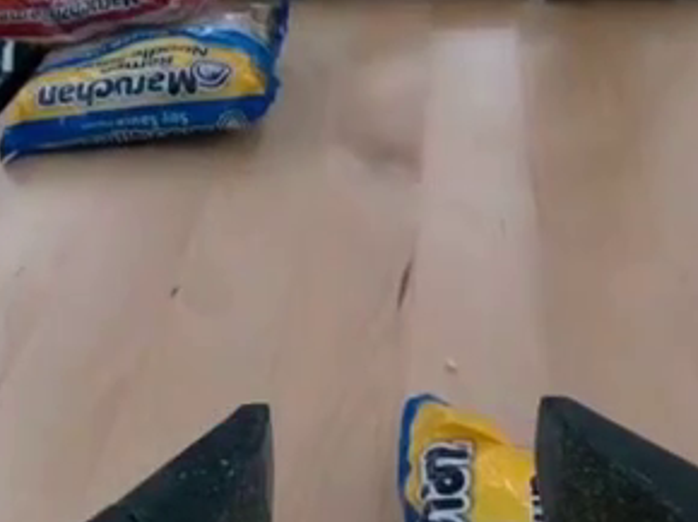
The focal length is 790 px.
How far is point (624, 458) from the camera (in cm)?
8.6
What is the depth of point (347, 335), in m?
0.279
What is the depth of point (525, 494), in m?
0.182
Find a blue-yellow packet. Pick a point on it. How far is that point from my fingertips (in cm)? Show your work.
Where the fingertips would meet: pixel (399, 448), depth ≈ 10.9 cm
Blue-yellow packet: pixel (152, 85), depth ≈ 36.6 cm
Ahead = object depth - fingertip depth = 36.6 - 10.9 = 25.7 cm
Right of the fingertips ≈ -9.0 cm
Down from the fingertips ≈ -12.6 cm
Distance = sqrt(ahead^2 + right^2 + down^2) = sqrt(25.7^2 + (-9.0)^2 + (-12.6)^2) = 30.0 cm
